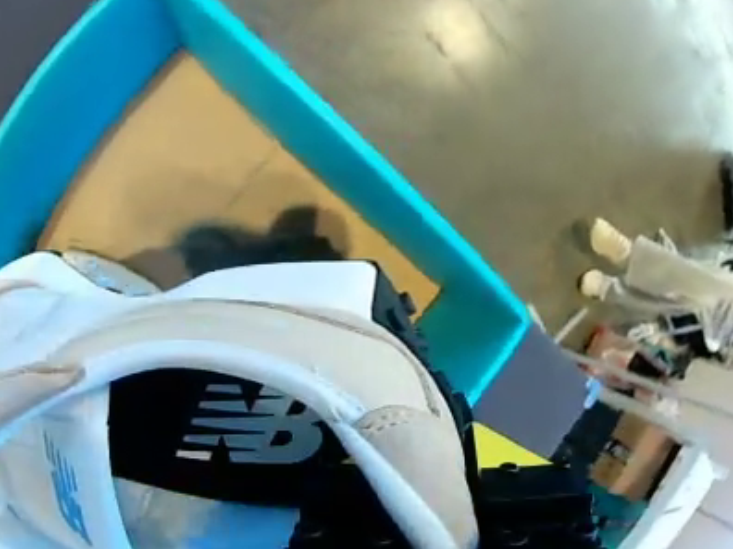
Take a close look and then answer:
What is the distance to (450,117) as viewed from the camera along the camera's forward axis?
118.6cm

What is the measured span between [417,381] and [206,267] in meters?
0.278

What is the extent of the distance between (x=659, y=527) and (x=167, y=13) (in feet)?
5.309

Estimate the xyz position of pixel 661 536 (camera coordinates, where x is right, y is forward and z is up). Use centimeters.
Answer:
(95.9, 82.2, -93.3)

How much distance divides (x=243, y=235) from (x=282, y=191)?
51 millimetres

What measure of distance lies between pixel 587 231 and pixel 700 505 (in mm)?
1438

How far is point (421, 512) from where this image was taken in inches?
2.62

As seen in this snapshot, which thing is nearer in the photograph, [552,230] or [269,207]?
[269,207]

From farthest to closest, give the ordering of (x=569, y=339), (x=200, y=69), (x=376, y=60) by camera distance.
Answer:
(x=569, y=339), (x=376, y=60), (x=200, y=69)

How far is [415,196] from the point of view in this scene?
0.739 feet

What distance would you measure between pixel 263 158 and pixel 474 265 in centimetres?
20.4

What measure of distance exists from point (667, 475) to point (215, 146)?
1.571 meters

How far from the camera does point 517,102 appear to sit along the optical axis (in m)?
1.246

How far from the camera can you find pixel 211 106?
0.994 feet

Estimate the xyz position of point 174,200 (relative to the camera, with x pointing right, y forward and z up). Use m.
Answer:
(-0.170, 0.308, 0.063)

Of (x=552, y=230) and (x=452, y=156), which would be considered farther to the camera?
(x=552, y=230)

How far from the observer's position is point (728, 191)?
177.7 centimetres

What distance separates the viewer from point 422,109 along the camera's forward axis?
45.59 inches

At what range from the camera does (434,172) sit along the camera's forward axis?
1.199 metres

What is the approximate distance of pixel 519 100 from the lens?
1245 mm

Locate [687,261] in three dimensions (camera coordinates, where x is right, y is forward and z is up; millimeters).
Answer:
(1108, 1024, 54)

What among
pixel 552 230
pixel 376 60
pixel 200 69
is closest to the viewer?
pixel 200 69

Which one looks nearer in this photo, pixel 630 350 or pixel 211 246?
pixel 211 246
